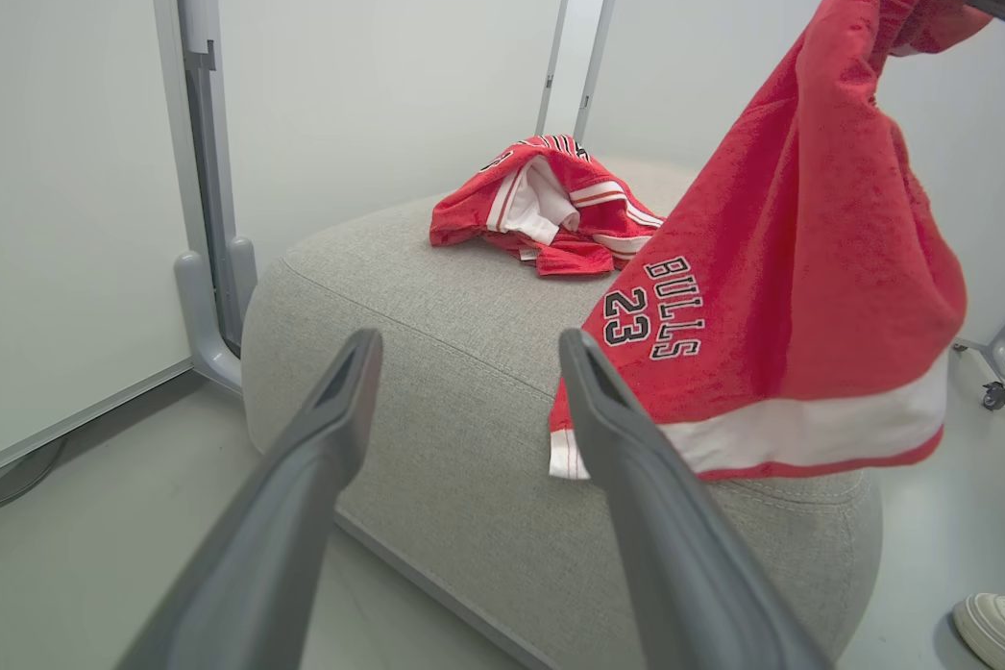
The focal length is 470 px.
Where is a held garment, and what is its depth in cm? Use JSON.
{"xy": [783, 266], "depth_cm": 22.3}
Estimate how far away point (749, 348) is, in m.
0.237
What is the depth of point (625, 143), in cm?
135.0
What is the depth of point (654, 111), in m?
1.264
